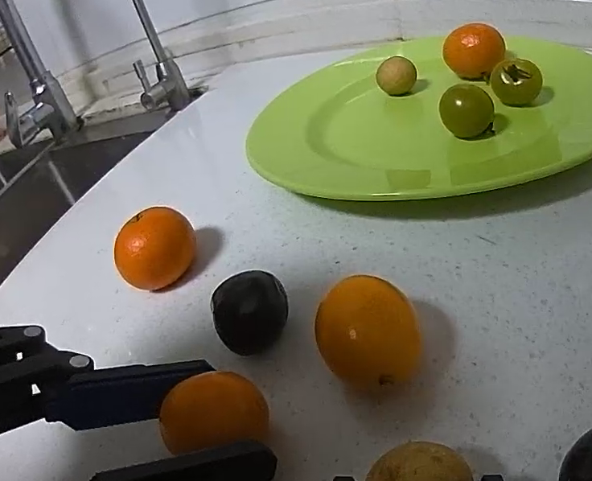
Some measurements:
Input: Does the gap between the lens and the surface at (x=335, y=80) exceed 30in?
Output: No.
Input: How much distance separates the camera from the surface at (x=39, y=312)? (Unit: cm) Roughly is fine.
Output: 27
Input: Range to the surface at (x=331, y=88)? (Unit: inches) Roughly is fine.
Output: 13
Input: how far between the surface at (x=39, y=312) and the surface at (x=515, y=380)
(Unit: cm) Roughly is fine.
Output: 26
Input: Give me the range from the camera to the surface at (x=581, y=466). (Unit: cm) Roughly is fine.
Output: 9
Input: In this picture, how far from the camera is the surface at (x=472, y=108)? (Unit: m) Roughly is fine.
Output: 0.23
